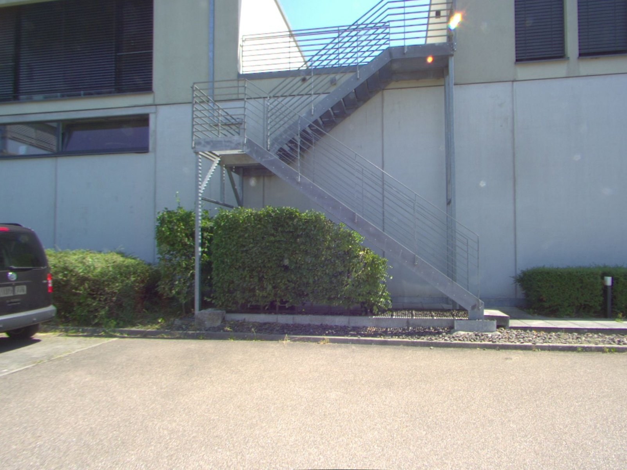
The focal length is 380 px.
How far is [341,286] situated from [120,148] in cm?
736

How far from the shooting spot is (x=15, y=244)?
6126 millimetres

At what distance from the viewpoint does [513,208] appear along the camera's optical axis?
8.17 metres

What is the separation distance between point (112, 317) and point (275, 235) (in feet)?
11.1

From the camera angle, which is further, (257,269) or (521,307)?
(521,307)

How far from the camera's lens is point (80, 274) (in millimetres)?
7446

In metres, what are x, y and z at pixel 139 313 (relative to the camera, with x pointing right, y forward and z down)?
(-3.32, 7.58, 1.46)

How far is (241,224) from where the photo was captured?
6.99 meters

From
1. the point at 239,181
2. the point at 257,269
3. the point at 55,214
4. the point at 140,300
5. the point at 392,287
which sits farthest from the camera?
the point at 55,214

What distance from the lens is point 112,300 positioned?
748 centimetres

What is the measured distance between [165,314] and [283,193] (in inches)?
145

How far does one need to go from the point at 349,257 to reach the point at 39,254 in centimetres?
503

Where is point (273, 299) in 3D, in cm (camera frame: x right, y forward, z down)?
(-71, 695, 111)

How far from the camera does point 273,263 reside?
686cm

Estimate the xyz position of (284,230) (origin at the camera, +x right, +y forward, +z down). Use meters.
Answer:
(-0.50, 6.84, -0.08)

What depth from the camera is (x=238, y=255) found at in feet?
22.9

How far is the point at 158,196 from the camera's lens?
33.0ft

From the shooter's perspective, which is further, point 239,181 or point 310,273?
point 239,181

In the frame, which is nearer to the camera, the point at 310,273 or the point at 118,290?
the point at 310,273

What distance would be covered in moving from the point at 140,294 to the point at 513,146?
8.35m

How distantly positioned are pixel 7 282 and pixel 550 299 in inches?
351

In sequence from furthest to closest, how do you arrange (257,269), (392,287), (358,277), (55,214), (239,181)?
(55,214)
(239,181)
(392,287)
(257,269)
(358,277)

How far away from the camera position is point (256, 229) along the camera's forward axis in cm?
693
